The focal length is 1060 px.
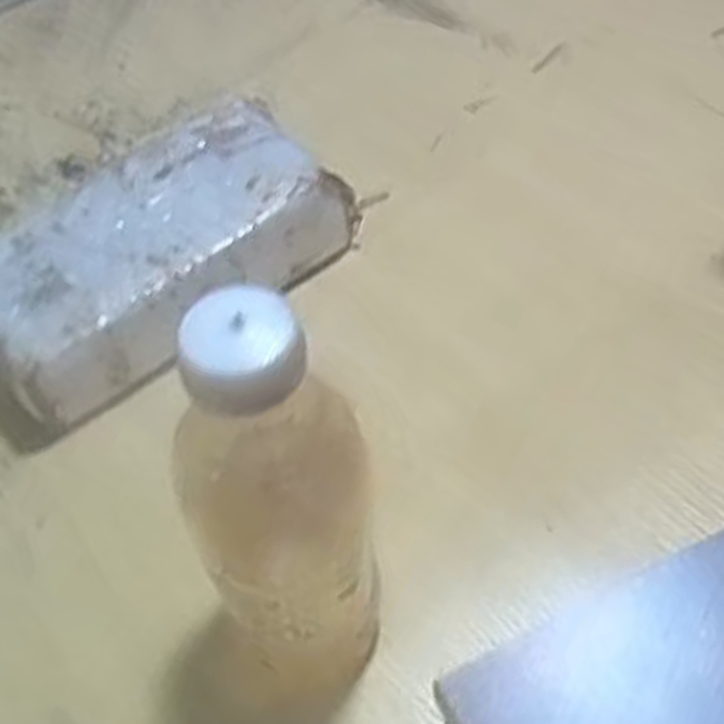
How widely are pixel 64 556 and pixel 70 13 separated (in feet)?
1.626

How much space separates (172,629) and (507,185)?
1.110 feet

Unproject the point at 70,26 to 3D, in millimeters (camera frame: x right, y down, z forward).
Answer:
(-226, -261, 828)

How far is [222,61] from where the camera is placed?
766mm

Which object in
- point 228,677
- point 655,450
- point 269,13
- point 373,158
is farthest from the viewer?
point 269,13

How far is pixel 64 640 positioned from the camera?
1.634 ft

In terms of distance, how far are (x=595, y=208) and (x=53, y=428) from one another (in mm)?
340

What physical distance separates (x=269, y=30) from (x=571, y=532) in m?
0.456

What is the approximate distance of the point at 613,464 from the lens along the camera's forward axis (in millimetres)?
524

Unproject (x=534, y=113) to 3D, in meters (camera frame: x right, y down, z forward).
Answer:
(0.113, -0.164, 0.692)

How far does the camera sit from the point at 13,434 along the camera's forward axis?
22.51 inches

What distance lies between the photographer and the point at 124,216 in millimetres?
580

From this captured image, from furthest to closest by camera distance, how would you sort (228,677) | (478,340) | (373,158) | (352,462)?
(373,158)
(478,340)
(228,677)
(352,462)

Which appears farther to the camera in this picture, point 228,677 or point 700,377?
point 700,377

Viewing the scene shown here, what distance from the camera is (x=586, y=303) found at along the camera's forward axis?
1.949 feet

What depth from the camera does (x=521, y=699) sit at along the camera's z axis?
0.256 metres

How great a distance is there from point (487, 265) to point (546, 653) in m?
0.384

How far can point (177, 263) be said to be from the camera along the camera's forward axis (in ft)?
1.836

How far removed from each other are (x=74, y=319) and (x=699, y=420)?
1.055 ft

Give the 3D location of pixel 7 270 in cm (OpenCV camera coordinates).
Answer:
(-18.8, -4.8, 56.7)

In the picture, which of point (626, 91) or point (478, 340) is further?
point (626, 91)

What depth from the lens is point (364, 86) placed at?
730 millimetres

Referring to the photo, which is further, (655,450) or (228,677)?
(655,450)
